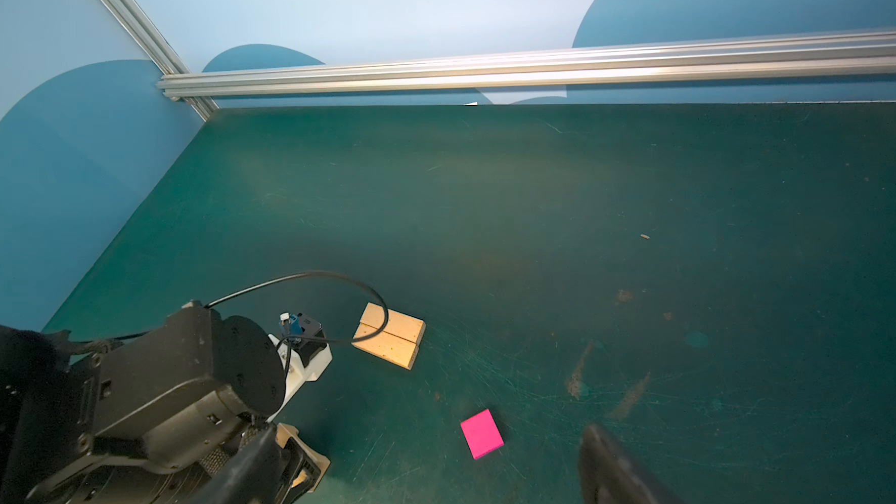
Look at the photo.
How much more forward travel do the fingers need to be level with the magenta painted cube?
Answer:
approximately 0.149 meters
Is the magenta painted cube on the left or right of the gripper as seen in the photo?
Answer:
right
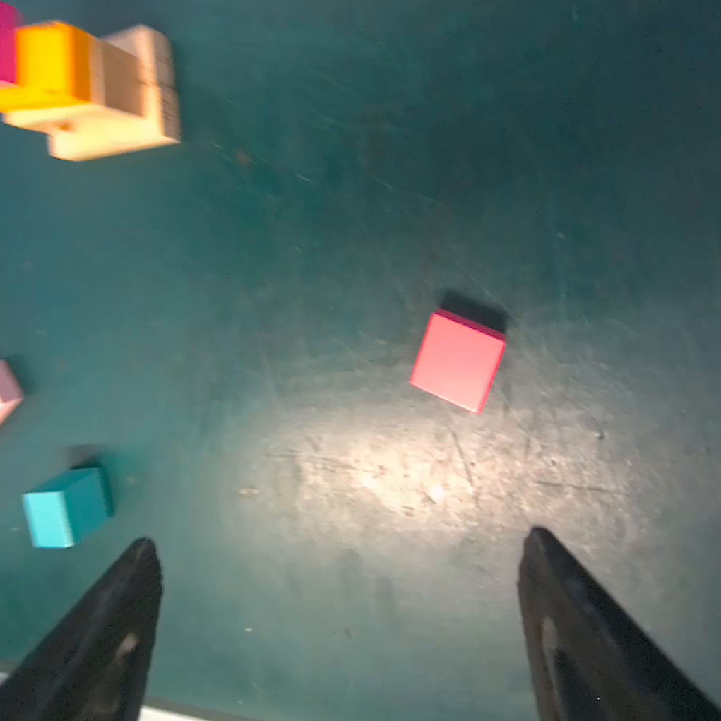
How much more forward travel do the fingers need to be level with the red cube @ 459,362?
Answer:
approximately 0.100 meters
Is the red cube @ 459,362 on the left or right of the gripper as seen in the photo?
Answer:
right
